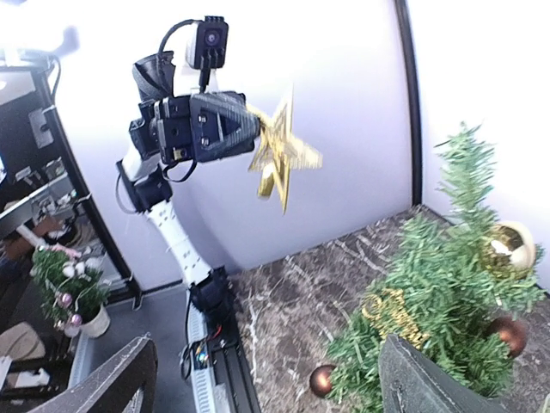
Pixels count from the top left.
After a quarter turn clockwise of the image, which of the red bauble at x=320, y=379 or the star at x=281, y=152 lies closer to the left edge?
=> the red bauble
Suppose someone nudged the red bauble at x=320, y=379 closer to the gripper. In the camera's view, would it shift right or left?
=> left
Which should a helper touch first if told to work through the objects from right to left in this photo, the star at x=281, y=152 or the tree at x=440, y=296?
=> the tree
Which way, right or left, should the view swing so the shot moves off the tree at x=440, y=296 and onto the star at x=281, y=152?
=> left
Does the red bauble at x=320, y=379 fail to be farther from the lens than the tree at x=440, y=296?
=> no
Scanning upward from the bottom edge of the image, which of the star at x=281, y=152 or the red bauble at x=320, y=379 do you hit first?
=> the red bauble
